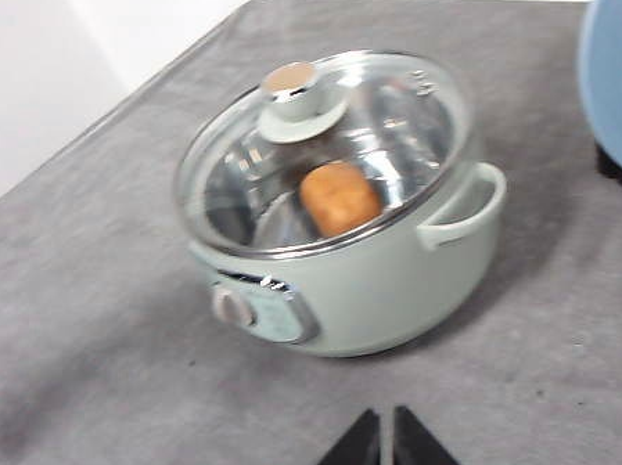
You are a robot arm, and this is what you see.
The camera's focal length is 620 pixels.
In standard image coordinates, where y grows downward, which of the round pale sage-green steamer or the orange-brown oblong potato has the larger y value? the round pale sage-green steamer
Were the photo printed and hung upside down on a wall, which of the round pale sage-green steamer or the orange-brown oblong potato would be seen nearer the floor? the orange-brown oblong potato
